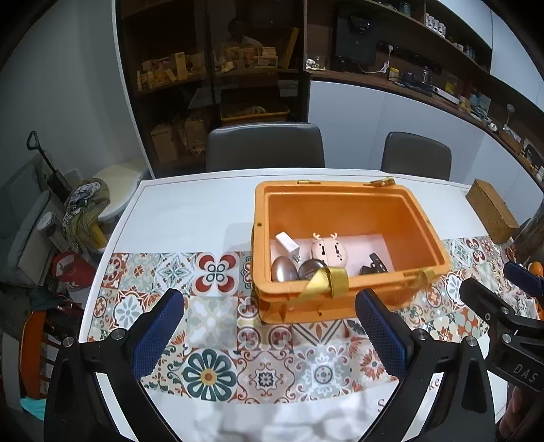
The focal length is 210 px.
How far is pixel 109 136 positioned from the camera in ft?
3.51

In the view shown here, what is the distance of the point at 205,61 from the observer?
0.65 meters

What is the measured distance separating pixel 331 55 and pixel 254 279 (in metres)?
1.19

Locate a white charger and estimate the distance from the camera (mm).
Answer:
[287,244], 379 mm

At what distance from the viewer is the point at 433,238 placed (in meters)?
0.26

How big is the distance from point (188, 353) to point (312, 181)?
35.9 cm

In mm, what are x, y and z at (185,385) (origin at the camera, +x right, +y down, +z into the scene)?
(-137, 252, 253)

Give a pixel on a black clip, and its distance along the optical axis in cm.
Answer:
(375, 266), 33.1 cm

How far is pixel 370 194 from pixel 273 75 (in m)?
1.43

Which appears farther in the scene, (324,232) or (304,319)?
(324,232)

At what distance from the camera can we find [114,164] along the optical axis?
123.1cm

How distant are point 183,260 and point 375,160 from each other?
1096 millimetres

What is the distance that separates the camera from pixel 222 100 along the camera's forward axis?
3.571 feet

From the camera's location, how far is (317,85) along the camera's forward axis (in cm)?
71.0

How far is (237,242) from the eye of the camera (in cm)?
44.3

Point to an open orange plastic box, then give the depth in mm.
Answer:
(422,223), 289 mm

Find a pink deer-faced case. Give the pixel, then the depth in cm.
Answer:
(329, 252), 36.2 cm

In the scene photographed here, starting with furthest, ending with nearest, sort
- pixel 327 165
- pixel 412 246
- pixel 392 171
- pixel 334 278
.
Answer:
pixel 327 165, pixel 392 171, pixel 412 246, pixel 334 278

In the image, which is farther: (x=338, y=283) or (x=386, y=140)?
(x=386, y=140)

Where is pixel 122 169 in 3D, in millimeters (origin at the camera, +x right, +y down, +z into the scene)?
(-1030, -431, 1154)

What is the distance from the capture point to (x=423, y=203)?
527 millimetres
